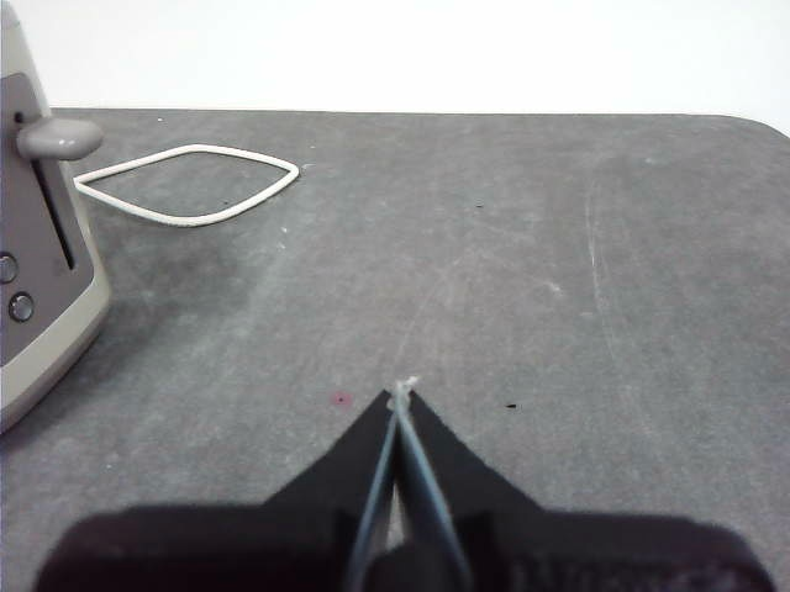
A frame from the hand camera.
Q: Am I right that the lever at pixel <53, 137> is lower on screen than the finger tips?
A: no
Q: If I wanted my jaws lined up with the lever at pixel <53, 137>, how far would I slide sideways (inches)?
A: left: 5.9 in
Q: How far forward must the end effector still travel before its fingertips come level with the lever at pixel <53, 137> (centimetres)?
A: 13.3 cm
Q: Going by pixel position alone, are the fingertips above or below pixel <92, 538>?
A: above
